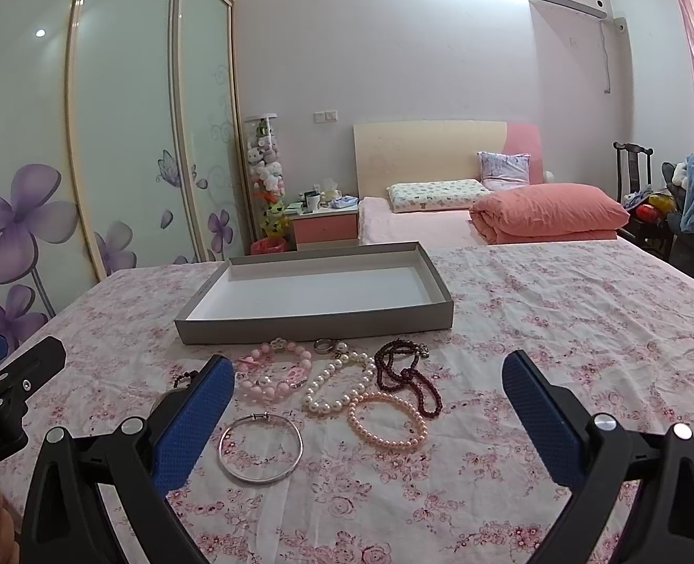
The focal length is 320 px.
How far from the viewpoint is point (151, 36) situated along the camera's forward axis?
1.027 meters

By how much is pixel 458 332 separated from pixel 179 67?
5.975 ft

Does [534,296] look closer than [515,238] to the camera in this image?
Yes

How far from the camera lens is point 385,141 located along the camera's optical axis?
2.161 m

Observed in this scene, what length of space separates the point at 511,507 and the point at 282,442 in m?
0.174

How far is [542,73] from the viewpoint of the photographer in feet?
6.088

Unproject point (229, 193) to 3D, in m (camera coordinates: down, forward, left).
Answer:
(-0.605, 2.101, 0.831)

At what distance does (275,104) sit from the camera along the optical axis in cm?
212.9

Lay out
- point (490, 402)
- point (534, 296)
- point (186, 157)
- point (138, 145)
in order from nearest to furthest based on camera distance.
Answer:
point (490, 402) < point (534, 296) < point (138, 145) < point (186, 157)

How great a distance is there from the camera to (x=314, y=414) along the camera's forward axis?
256mm

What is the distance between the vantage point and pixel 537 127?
2018mm

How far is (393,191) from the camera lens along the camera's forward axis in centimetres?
206.8

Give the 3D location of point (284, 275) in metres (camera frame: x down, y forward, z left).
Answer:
(-0.010, 0.522, 0.101)

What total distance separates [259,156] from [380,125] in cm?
89.6

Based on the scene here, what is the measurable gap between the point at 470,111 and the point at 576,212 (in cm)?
138.4

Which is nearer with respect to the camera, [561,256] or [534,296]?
[534,296]

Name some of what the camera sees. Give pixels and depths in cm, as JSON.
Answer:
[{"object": "pearls", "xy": [337, 380], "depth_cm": 29.4}]

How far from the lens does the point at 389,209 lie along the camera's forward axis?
6.576ft
